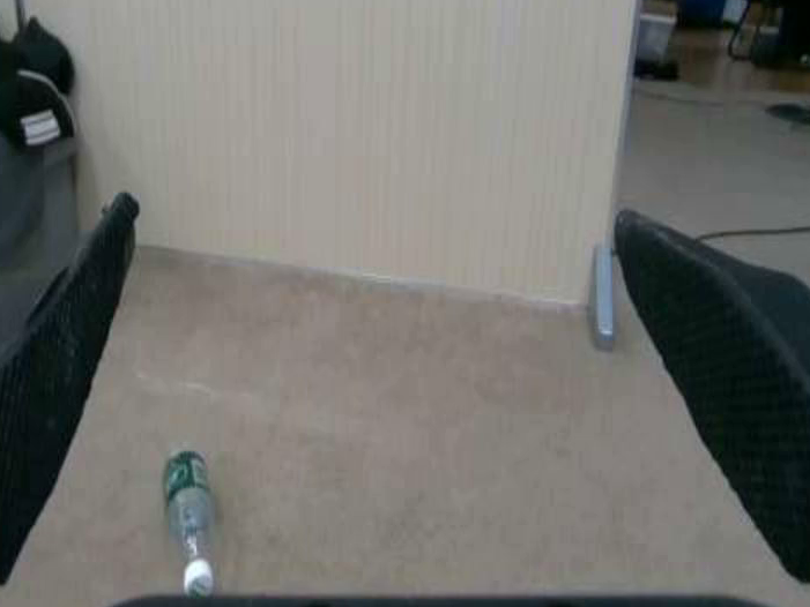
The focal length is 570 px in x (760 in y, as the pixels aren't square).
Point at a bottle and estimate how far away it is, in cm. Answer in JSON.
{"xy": [190, 514], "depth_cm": 67.8}
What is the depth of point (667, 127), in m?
2.47
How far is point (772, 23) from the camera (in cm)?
436.3
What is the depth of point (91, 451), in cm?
82.9
